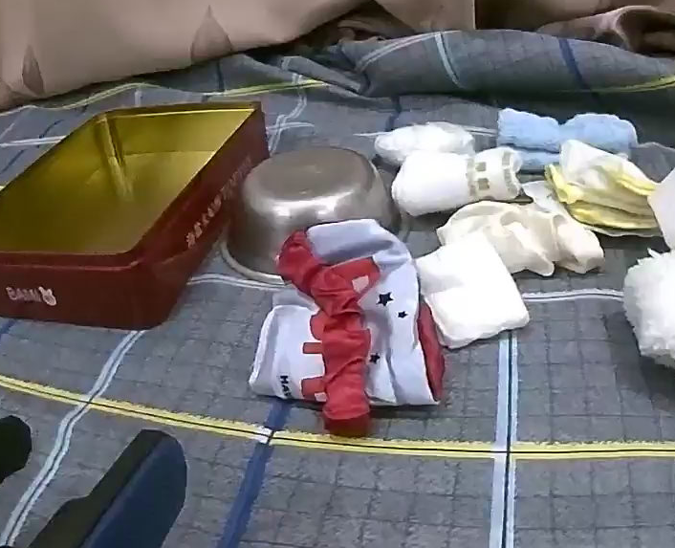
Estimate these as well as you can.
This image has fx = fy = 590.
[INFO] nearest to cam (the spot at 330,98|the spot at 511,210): the spot at 511,210
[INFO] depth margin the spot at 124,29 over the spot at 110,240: 21 centimeters
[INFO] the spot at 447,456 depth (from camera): 23 centimeters
